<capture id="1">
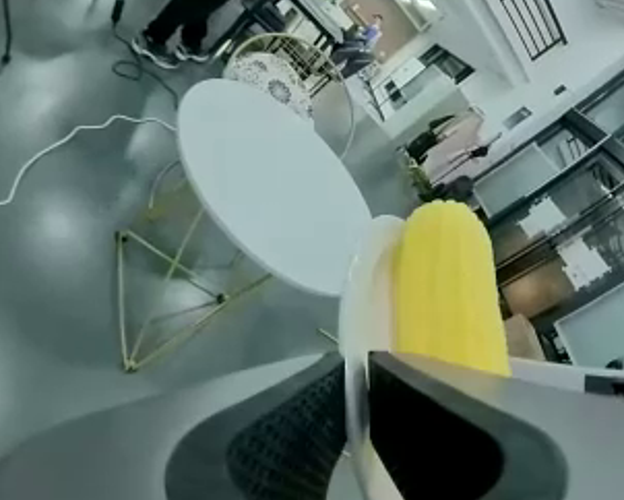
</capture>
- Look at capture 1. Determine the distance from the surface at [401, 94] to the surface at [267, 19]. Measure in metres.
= 4.3
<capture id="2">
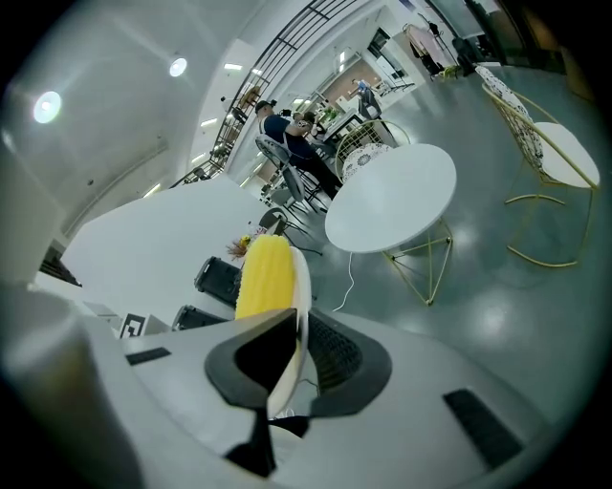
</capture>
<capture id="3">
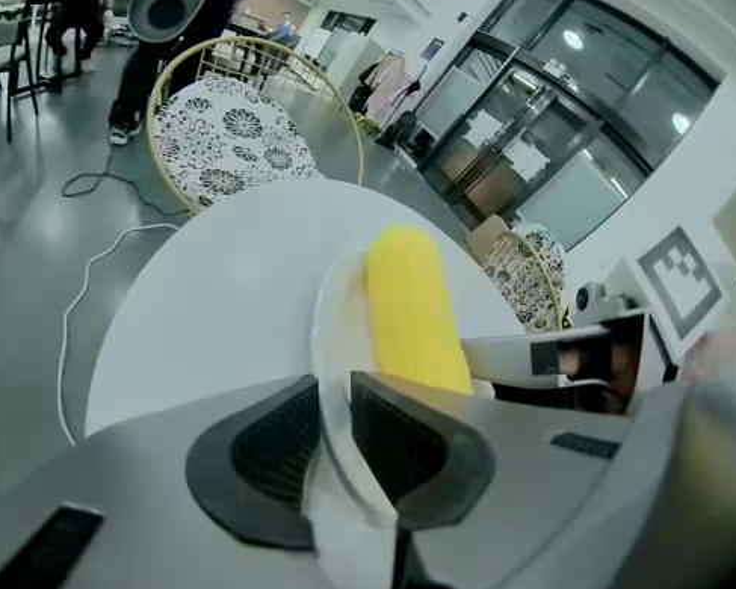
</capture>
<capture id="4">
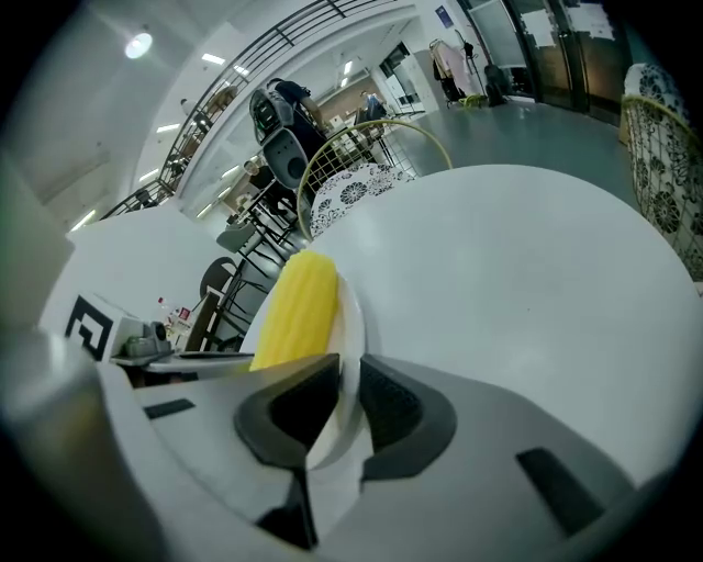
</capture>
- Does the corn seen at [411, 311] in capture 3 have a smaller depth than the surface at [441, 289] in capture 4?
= No.
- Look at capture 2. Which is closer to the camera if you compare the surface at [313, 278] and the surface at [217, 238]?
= surface at [313, 278]
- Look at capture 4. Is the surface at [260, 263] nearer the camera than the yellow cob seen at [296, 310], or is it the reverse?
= yellow cob seen at [296, 310]
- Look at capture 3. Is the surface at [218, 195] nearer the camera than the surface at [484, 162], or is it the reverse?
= surface at [218, 195]
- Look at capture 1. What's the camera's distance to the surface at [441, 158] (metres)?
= 4.3
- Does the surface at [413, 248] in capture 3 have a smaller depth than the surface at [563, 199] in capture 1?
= Yes.
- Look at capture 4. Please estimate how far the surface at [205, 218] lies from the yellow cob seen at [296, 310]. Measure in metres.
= 5.4
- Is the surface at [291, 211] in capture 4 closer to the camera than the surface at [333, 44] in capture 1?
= No.
